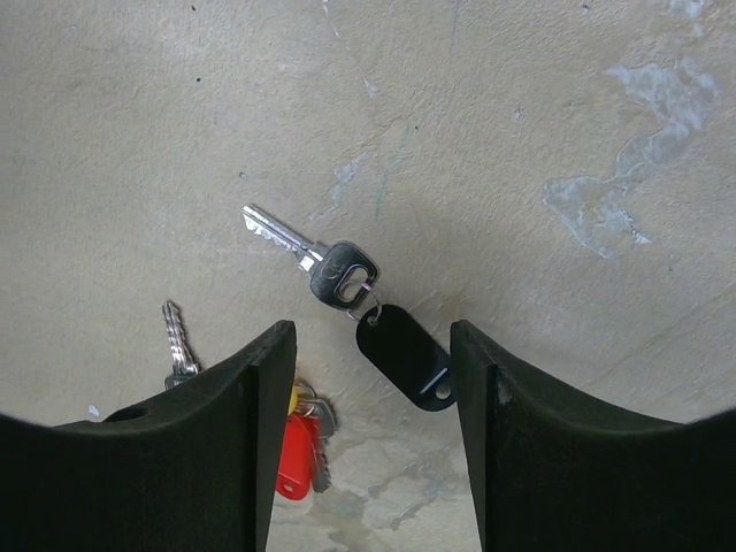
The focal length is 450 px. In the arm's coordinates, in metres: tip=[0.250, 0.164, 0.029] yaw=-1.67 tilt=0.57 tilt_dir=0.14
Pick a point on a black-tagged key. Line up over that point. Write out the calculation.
Black-tagged key: at (343, 276)
Going straight down, the gripper lands at: (379, 309)
Error right in the picture ≈ -0.014 m
Error up in the picture ≈ 0.012 m
Picture right, in the arm's axes = (cos(yaw), sin(yaw)) = (cos(-1.67), sin(-1.67)) = (-0.099, -0.995)
Picture up, in the arm's axes = (-sin(yaw), cos(yaw)) = (0.995, -0.099)
Move = error right · picture right + error up · picture up = -0.014 · (-0.099, -0.995) + 0.012 · (0.995, -0.099) = (0.013, 0.013) m
Target = tip + move = (0.250, 0.164) + (0.013, 0.013) = (0.263, 0.177) m
Distance to move = √(0.013² + 0.013²) = 0.018 m
Lined up before the move (within 0.02 m)? 0.018 < 0.02, so yes
